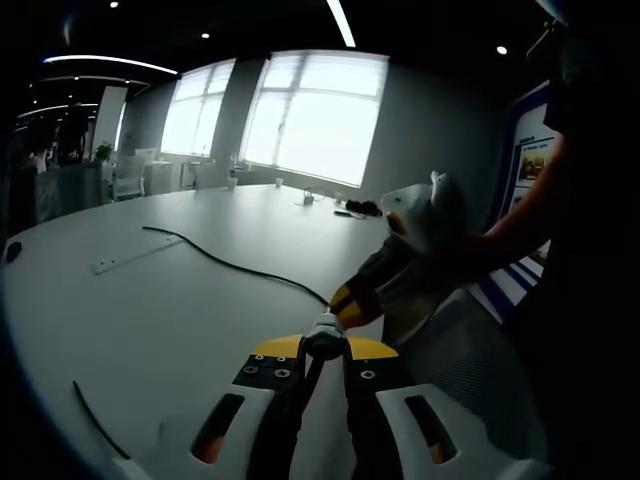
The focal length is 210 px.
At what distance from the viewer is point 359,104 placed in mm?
2290

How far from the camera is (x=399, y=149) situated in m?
2.198

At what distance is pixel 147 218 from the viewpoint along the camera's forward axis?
1.926ft

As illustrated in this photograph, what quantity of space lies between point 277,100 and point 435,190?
333.6 centimetres

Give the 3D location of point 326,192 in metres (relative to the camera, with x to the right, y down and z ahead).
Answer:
(0.036, -0.587, 2.454)

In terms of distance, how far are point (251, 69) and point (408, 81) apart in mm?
2547

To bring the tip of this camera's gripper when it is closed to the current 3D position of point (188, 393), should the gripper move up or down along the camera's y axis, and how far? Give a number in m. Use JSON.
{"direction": "down", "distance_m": 0.126}

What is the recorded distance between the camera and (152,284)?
318mm

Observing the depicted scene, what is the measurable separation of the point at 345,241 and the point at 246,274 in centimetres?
48.3

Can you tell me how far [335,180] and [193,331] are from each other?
2589 millimetres

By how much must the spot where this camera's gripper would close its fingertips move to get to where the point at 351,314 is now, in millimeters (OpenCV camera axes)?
(26, 18, 99)

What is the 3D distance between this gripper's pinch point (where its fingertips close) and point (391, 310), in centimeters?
11.8

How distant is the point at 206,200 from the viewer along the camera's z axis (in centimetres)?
97.7

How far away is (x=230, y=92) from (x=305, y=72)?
141.9 centimetres

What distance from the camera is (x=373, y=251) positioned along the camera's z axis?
2.712 feet

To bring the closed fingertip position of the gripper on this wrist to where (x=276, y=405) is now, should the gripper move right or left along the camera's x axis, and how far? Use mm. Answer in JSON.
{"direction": "left", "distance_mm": 20}

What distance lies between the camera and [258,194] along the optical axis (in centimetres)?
140.1

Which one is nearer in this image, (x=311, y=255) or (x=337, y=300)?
(x=337, y=300)

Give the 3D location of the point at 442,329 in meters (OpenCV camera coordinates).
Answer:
(0.185, 0.135, 0.271)

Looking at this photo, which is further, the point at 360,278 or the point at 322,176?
the point at 322,176

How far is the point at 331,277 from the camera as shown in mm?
550

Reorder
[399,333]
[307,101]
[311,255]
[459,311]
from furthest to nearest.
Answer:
[307,101] → [311,255] → [399,333] → [459,311]

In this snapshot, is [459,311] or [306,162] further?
[306,162]

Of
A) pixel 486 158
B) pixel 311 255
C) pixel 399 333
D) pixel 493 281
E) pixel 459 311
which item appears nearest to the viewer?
pixel 459 311

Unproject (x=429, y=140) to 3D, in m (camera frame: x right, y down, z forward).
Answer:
(1.234, -1.184, 2.037)

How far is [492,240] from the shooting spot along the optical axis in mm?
199

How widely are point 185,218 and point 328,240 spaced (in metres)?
0.571
